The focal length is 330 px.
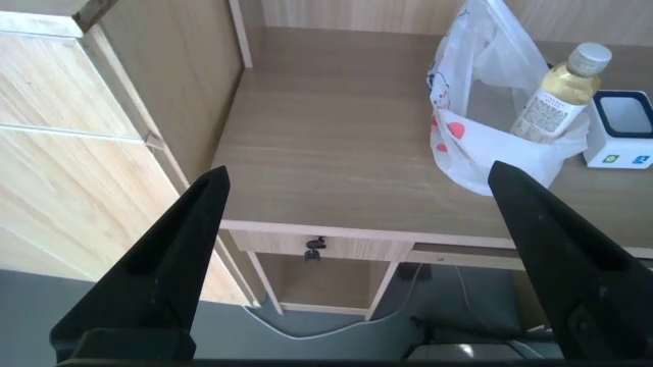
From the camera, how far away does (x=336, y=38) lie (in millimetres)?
692

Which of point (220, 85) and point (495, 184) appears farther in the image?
point (220, 85)

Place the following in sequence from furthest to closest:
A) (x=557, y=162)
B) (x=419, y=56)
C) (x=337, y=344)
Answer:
(x=337, y=344) > (x=419, y=56) > (x=557, y=162)

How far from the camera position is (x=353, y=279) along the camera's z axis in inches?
39.74

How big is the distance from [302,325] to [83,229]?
653mm

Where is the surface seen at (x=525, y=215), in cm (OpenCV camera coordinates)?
(6.3, 0.8, 10.6)

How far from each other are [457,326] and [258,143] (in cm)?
87.9

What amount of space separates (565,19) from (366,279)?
0.773m

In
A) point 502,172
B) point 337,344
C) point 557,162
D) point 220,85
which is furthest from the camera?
point 337,344

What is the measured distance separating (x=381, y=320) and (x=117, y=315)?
1075 mm

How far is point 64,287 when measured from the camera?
113.2cm

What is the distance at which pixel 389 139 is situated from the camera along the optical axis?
53.8 cm

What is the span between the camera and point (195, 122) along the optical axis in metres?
0.487

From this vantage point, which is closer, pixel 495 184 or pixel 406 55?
pixel 495 184

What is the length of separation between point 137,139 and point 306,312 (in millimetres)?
822

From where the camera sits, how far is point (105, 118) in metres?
0.365

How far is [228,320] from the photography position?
1051mm

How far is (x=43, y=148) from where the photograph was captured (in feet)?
1.410

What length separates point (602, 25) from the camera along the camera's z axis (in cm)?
65.8

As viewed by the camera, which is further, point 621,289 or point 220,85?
point 220,85

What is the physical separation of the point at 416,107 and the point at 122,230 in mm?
571

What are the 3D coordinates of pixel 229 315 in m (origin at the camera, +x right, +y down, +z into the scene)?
(-0.293, 0.391, 1.058)

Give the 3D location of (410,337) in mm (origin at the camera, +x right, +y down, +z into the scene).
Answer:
(263, 448, 1027)
